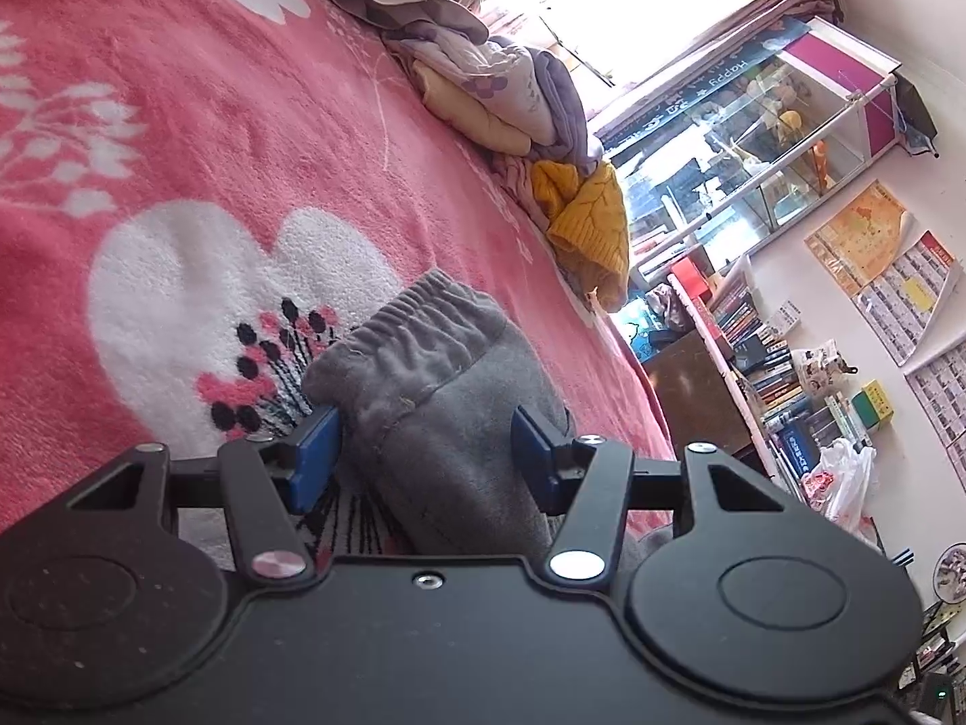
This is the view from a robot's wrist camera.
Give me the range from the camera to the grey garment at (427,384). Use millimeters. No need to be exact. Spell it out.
One hundred fifty-six millimetres.

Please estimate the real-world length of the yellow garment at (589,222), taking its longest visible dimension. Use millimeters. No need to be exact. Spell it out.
Two hundred ten millimetres.

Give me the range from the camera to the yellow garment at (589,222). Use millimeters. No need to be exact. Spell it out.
Six hundred sixty millimetres.

